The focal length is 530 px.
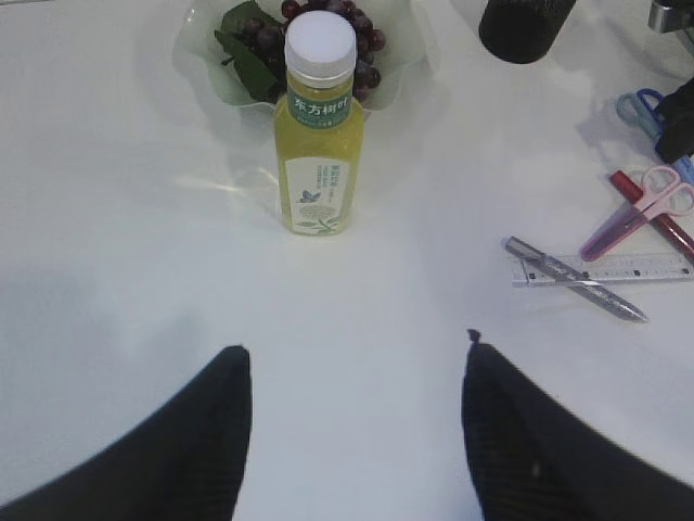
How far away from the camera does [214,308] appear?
1.433ft

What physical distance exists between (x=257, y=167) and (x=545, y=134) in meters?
0.286

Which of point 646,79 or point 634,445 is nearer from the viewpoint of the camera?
point 634,445

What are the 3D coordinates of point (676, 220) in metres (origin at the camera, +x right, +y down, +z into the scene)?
(0.308, -0.020, 0.505)

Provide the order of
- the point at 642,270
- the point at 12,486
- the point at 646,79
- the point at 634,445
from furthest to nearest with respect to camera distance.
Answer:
the point at 646,79 > the point at 642,270 > the point at 634,445 > the point at 12,486

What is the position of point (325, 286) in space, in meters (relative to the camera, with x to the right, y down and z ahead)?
(-0.019, 0.037, 0.452)

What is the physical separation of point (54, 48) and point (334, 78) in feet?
1.250

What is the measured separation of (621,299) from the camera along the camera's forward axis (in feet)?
1.505

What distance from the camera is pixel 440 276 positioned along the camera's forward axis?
0.463 meters

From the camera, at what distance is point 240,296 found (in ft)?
1.452

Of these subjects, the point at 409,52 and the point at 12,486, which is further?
the point at 409,52

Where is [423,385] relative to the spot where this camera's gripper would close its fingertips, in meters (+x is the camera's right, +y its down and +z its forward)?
(0.058, 0.082, 0.303)

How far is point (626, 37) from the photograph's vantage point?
597 millimetres

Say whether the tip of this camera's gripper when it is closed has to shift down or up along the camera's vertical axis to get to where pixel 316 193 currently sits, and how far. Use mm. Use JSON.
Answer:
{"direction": "up", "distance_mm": 68}

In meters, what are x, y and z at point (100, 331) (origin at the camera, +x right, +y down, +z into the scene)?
(-0.195, 0.070, 0.423)

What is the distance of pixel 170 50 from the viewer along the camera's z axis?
1.781 ft

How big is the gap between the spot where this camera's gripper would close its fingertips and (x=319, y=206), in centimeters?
30.0

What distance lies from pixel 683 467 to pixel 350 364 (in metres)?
0.267

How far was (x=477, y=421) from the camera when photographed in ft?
0.354

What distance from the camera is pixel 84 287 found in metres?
0.437

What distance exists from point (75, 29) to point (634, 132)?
575mm

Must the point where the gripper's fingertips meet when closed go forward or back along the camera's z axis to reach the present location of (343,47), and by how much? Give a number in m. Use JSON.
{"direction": "forward", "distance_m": 0.171}

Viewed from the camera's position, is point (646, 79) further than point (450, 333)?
Yes

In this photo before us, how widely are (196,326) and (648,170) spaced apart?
44.3cm

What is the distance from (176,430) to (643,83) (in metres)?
0.627

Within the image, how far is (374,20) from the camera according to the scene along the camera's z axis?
1.775ft

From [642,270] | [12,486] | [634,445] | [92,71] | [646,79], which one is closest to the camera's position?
[12,486]
